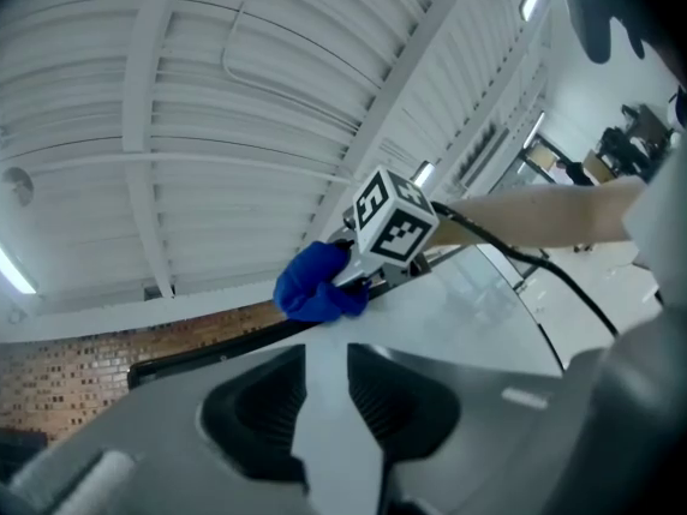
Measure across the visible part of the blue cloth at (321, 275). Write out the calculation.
Physical span ≈ 10.5 cm
Endpoints: (321, 243), (321, 321)
Span in the image = 321 - 243 = 78 px
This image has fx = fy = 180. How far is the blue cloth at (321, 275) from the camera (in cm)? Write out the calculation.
Depth = focal length * physical span / span in the image = 180 * 10.5 / 78 = 24.2 cm
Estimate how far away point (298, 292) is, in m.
0.235
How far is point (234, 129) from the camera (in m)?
0.928
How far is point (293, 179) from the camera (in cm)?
142.0
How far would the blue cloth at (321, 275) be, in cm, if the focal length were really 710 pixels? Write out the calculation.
Depth = focal length * physical span / span in the image = 710 * 10.5 / 78 = 95.6 cm
